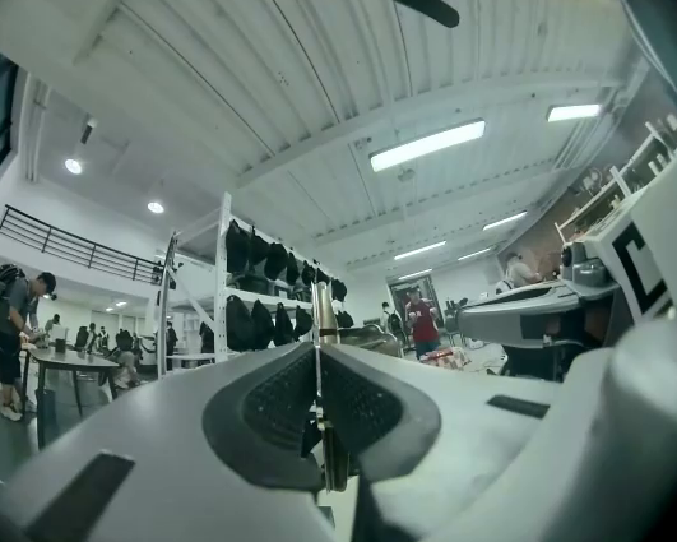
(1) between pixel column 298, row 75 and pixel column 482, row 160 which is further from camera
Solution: pixel column 482, row 160
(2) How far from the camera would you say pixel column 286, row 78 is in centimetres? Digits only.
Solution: 101.7
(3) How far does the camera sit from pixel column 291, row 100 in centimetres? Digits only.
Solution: 120.4
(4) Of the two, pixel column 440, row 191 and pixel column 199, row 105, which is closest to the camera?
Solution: pixel column 199, row 105
